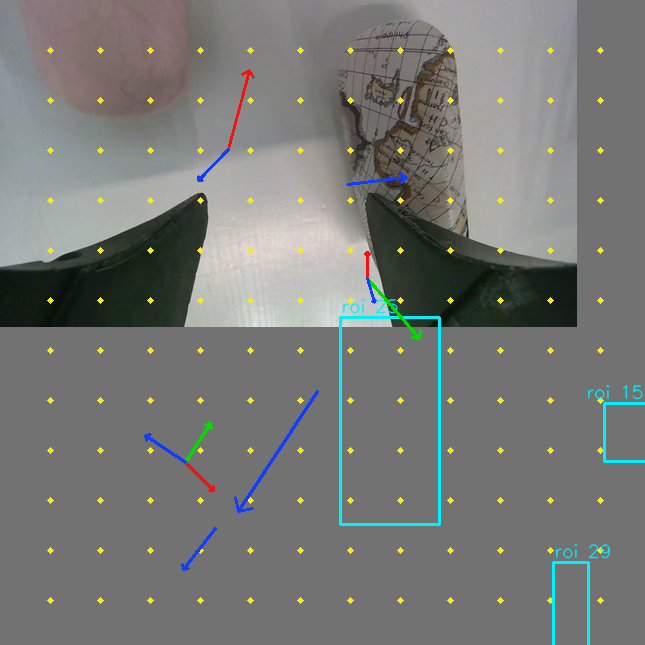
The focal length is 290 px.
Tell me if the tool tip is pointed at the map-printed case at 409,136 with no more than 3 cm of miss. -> No
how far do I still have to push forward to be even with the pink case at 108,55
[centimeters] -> 5.7 cm
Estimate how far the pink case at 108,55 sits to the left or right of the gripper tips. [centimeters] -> 9.1 cm to the left
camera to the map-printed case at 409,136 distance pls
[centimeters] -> 12.1 cm
